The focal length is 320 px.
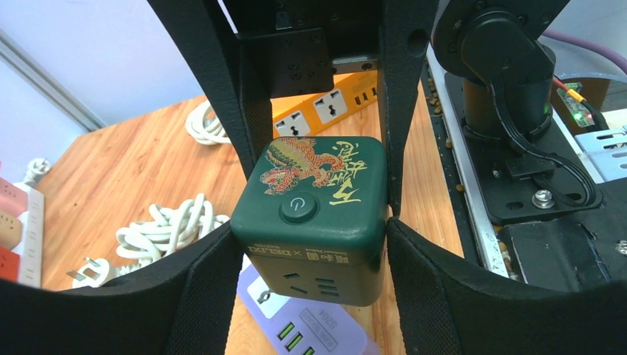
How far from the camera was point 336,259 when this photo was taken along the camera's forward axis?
0.375 feet

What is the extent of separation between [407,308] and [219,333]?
6.2 centimetres

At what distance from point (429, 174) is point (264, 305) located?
0.176 metres

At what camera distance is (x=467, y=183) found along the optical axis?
263 millimetres

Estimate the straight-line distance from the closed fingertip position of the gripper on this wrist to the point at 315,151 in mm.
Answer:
34

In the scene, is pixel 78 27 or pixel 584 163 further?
pixel 78 27

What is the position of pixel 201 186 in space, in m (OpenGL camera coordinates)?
(-0.147, -0.007, -0.400)

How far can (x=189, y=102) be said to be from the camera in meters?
0.585

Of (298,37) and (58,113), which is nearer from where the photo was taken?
(298,37)

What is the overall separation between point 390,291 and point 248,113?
0.535ft

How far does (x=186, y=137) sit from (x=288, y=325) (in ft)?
1.255

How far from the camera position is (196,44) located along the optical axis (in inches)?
4.79

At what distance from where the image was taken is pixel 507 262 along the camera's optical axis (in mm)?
220

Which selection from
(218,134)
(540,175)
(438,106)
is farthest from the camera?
(218,134)

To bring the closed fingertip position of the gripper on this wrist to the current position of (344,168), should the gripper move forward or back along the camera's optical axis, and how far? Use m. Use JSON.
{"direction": "back", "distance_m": 0.023}

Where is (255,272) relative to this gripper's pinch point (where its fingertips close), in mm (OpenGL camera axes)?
(-48, -52, -96)

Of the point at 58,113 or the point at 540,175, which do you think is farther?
the point at 58,113

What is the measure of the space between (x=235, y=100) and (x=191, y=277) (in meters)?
0.080

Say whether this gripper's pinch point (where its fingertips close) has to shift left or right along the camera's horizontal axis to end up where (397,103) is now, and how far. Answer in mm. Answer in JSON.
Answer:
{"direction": "right", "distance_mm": 33}

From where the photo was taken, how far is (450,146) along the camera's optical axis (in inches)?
11.80

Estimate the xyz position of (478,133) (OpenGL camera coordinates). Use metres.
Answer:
(0.136, 0.040, -0.271)

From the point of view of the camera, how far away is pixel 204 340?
8.8 centimetres

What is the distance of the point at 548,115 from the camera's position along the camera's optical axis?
251 millimetres

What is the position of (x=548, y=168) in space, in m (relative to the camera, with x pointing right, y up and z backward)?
(0.169, 0.009, -0.233)

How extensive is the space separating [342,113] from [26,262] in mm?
430

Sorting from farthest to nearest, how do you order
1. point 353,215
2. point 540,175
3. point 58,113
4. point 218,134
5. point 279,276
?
point 58,113 → point 218,134 → point 540,175 → point 279,276 → point 353,215

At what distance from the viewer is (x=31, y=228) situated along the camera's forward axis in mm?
451
